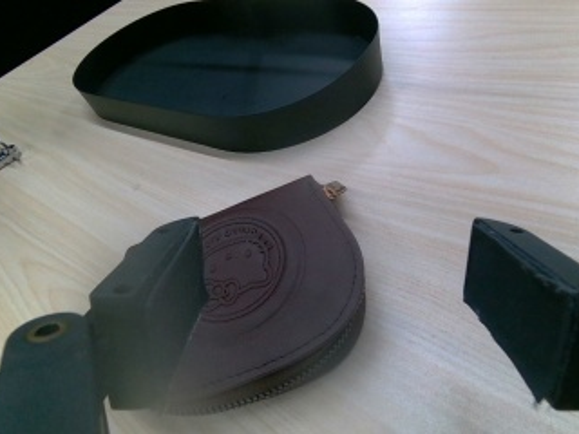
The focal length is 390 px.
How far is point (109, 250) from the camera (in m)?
0.233
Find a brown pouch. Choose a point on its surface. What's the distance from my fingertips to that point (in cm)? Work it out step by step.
Where the fingertips would meet: pixel (332, 246), depth ≈ 11.2 cm
Brown pouch: pixel (277, 330), depth ≈ 14.3 cm
Ahead = object depth - fingertip depth = 14.3 - 11.2 = 3.1 cm
Right of the fingertips ≈ -1.7 cm
Down from the fingertips ≈ 3.3 cm
Straight-line distance = √(ahead² + right² + down²) = √(3.1² + (-1.7)² + 3.3²) = 4.8 cm
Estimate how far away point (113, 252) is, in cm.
23.2
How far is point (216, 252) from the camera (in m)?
0.172
